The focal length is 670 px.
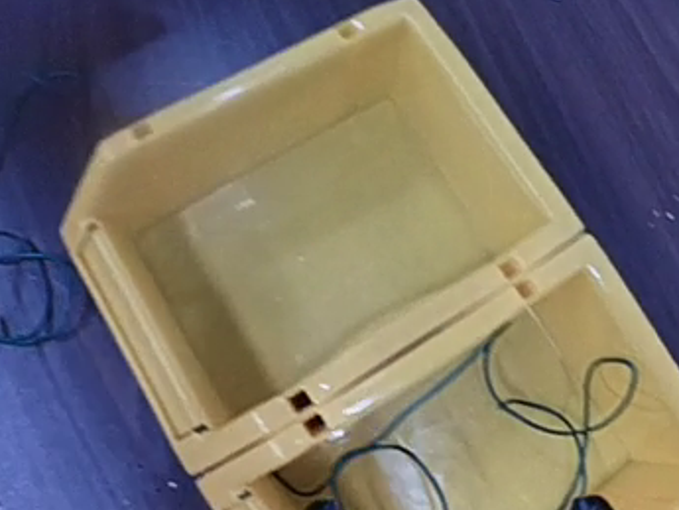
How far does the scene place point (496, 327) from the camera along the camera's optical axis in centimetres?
22.9

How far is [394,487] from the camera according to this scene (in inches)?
11.40

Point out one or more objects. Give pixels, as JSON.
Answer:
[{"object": "thin black cable", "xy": [496, 455]}]

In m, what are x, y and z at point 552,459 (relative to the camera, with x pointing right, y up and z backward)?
(0.097, -0.098, -0.294)

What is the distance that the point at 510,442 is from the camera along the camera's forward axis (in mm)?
295

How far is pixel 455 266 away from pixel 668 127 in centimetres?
15.2

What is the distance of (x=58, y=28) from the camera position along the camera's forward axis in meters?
0.33

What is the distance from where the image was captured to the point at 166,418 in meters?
0.26

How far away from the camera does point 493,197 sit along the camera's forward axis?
0.28 meters

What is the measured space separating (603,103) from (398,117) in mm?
116

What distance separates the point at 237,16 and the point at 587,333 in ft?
0.78

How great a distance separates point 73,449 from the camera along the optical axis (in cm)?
29.0

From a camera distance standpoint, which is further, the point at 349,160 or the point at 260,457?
the point at 349,160

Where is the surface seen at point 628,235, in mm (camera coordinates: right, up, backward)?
(149, 8, -323)

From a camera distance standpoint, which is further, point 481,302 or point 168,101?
point 168,101

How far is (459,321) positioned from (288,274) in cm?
10.3

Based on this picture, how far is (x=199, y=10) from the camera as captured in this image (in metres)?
0.34
